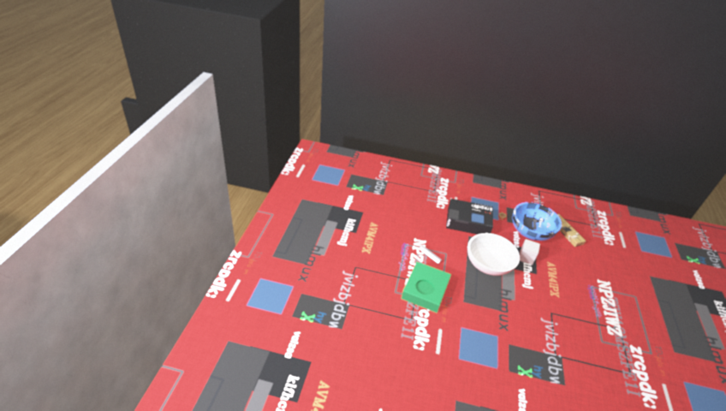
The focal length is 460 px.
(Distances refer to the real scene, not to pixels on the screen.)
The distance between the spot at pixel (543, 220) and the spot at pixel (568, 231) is 1.9 in.
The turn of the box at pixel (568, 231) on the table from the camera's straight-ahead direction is 26°.
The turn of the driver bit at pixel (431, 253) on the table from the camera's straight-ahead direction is 48°.
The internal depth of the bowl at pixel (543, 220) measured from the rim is 1.1 in.
